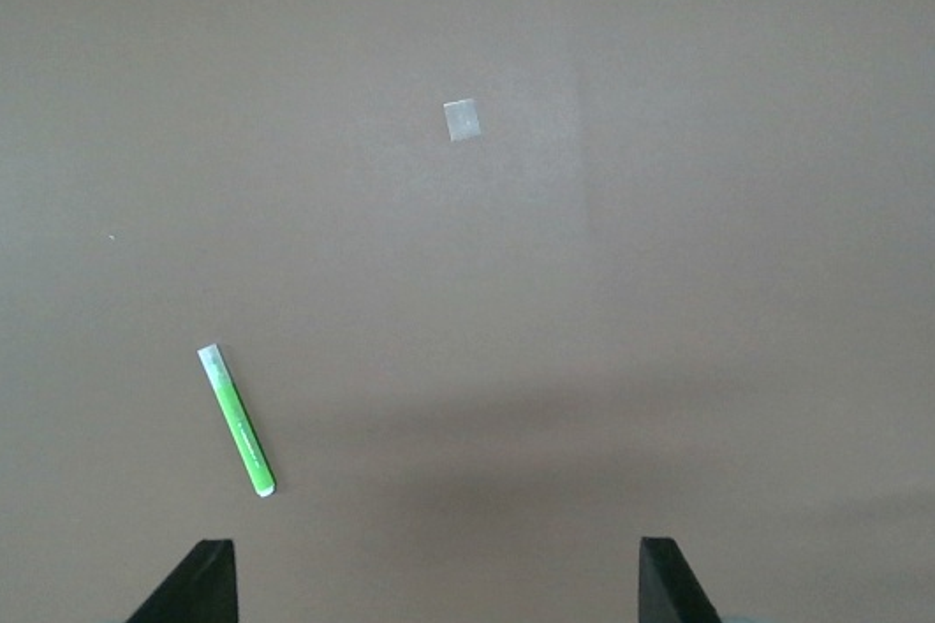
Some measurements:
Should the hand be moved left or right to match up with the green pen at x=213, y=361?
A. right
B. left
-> B
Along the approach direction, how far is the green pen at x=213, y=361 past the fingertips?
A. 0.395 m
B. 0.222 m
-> A
